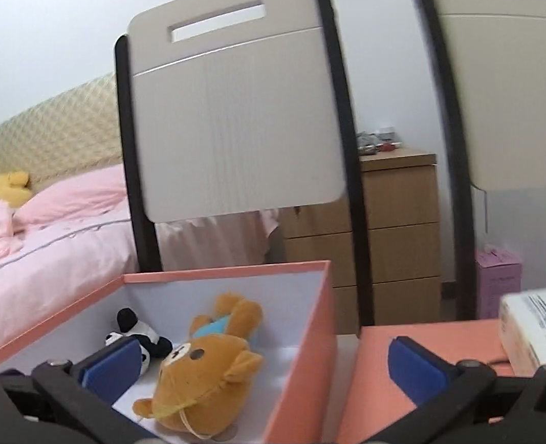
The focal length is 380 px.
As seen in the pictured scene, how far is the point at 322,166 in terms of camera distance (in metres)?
0.483

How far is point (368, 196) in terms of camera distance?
927 millimetres

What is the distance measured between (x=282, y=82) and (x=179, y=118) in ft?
0.512

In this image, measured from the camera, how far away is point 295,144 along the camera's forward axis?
0.488 m

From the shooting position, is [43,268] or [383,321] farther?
[383,321]

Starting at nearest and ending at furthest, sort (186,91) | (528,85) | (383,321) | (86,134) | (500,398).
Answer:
(500,398), (528,85), (186,91), (383,321), (86,134)

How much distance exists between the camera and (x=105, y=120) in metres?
1.347

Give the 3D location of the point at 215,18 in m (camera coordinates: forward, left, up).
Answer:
(0.510, 0.084, 0.306)

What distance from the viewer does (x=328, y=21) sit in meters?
0.454

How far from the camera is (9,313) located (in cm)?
34.9

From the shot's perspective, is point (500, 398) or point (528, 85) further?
point (528, 85)

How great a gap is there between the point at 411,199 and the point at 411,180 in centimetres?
4.7

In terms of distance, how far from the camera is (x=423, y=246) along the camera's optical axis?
93.0 cm

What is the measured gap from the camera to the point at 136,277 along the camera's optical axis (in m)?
0.525

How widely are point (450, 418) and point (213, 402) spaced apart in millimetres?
276

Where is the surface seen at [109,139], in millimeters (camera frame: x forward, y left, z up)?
(1352, 624, 327)

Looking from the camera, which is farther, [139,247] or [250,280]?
[139,247]

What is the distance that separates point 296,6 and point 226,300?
406mm

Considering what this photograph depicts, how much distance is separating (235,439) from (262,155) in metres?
0.345

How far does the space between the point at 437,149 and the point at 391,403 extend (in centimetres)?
114.6

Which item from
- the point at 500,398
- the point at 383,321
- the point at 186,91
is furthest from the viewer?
the point at 383,321

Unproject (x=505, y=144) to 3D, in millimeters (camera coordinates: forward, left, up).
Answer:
(411, -293, 102)

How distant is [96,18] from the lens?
1.378 meters
